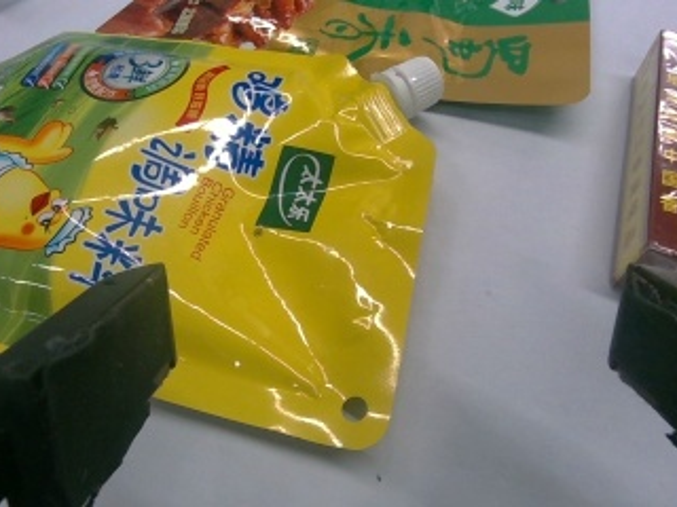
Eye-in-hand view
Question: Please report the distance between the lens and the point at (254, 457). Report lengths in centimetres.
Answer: 12.6 cm

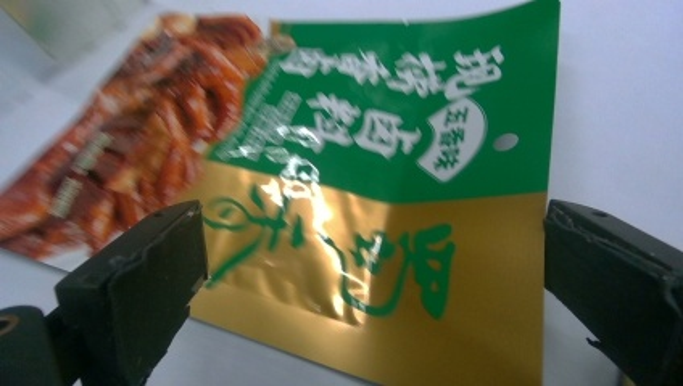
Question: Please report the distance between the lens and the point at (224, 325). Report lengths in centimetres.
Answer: 12.0 cm

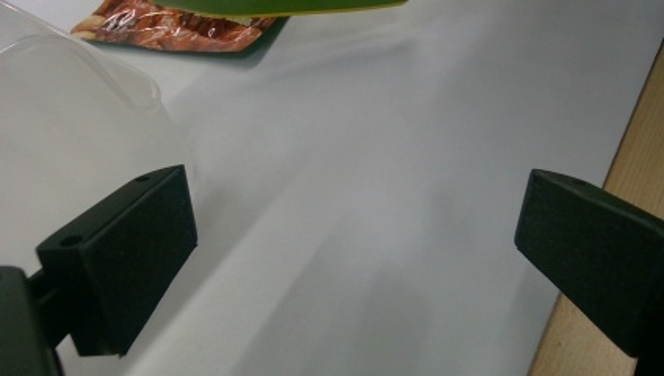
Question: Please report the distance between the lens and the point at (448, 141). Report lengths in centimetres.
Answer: 17.1 cm

